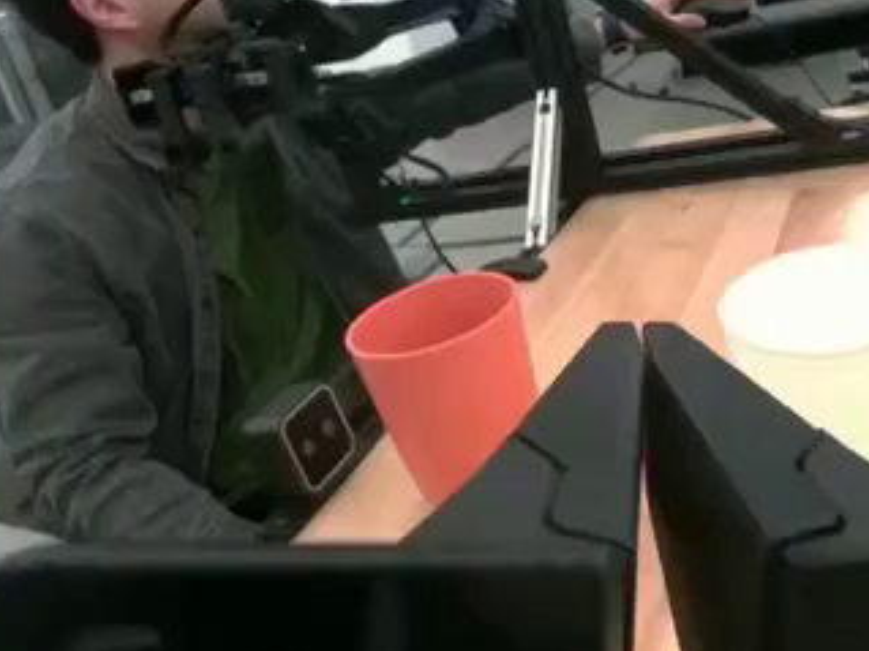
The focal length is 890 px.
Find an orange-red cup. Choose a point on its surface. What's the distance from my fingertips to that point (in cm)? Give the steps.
Where the fingertips would meet: at (650, 355), depth ~ 10.9 cm
Orange-red cup: at (472, 358), depth ~ 36.4 cm
Ahead = object depth - fingertip depth = 36.4 - 10.9 = 25.5 cm
Right of the fingertips ~ -4.8 cm
Down from the fingertips ~ 4.5 cm
Distance = sqrt(ahead**2 + right**2 + down**2) = sqrt(25.5**2 + (-4.8)**2 + 4.5**2) = 26.3 cm
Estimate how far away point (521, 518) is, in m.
0.061
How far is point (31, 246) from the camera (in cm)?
58.2
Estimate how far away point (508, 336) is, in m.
0.377
